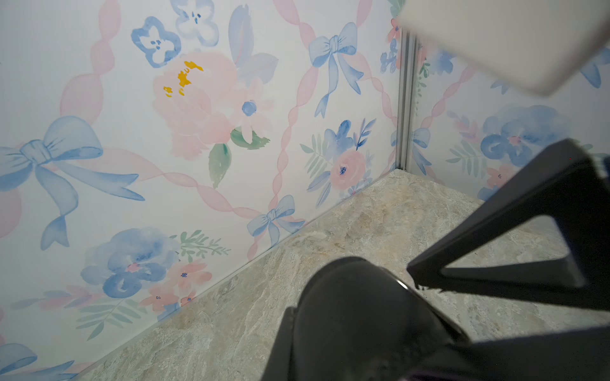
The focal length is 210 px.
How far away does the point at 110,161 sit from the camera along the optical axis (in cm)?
35.0

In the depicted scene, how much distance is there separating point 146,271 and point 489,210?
553 mm

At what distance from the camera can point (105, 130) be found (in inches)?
13.11

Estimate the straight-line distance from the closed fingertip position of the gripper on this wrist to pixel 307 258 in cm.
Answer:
44.2

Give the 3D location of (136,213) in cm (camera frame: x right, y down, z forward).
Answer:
(-30.4, 3.4, 39.6)

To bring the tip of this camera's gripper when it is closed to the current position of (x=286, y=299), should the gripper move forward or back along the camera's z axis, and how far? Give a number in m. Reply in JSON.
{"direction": "forward", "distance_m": 0.358}

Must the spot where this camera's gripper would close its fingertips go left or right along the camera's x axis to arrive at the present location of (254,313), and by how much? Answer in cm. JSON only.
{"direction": "left", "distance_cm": 9.7}

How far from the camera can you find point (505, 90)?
0.479 metres

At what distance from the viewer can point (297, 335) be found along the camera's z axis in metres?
0.067

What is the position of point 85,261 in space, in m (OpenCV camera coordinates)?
(-0.383, 0.112, 0.380)

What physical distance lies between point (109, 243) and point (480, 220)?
0.525 m

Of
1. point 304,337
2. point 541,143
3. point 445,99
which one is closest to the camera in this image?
point 304,337

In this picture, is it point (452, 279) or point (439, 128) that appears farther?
point (439, 128)

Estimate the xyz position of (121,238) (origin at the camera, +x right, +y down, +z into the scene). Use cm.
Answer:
(-33.3, 7.8, 39.7)

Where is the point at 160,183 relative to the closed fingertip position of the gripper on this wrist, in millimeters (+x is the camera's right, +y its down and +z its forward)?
(-263, -68, 305)

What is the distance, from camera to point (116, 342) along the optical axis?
46.2 cm

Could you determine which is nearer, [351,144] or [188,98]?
[188,98]

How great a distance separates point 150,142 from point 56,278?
0.895 ft

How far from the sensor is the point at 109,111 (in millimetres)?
328

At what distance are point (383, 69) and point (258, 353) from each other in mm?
703

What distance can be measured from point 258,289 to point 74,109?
43.3cm

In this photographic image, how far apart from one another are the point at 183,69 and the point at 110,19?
97 mm

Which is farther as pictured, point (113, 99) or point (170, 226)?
point (170, 226)

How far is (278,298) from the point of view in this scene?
46.1 cm

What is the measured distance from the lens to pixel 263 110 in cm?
45.5

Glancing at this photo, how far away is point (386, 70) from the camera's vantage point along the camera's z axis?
0.598 meters

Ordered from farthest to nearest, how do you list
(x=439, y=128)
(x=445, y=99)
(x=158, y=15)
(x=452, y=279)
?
(x=439, y=128), (x=445, y=99), (x=158, y=15), (x=452, y=279)
